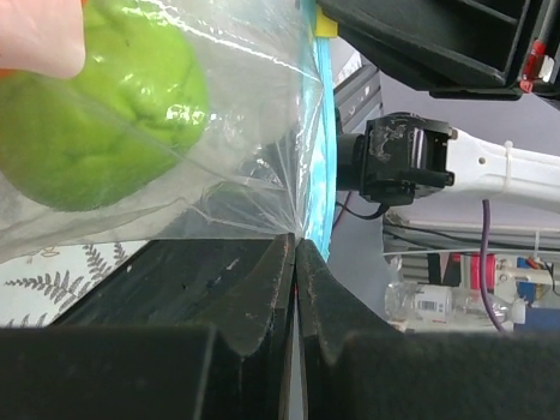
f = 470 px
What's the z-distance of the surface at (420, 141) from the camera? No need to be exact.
~43 cm.
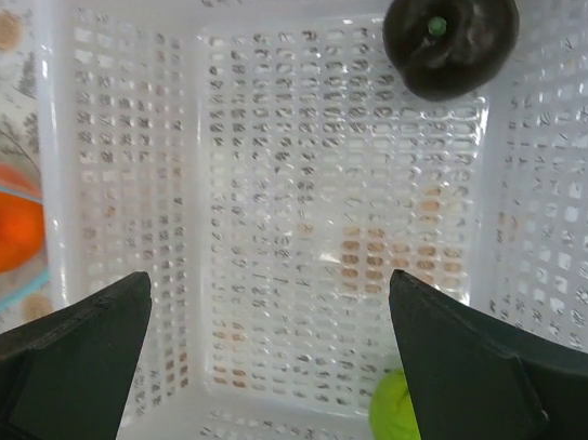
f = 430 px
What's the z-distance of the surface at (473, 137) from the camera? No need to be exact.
~26 cm.
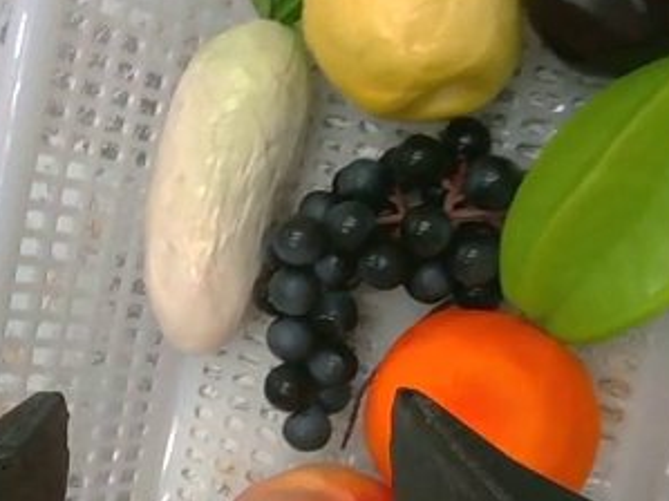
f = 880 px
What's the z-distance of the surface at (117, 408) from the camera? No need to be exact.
~36 cm.
